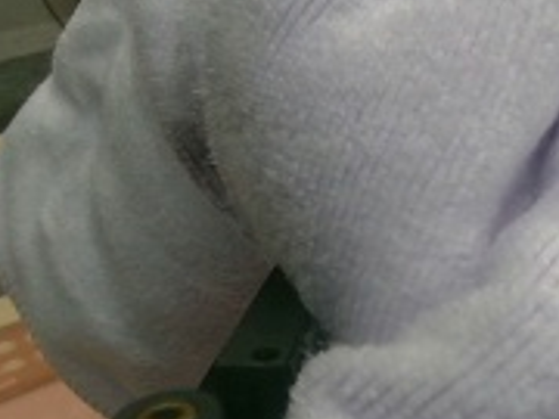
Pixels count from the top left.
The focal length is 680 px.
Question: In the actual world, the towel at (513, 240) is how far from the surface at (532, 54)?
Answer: ~2.0 cm

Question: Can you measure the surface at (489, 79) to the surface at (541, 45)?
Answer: ~0.7 cm

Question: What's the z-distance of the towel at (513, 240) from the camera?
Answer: About 6.7 cm.

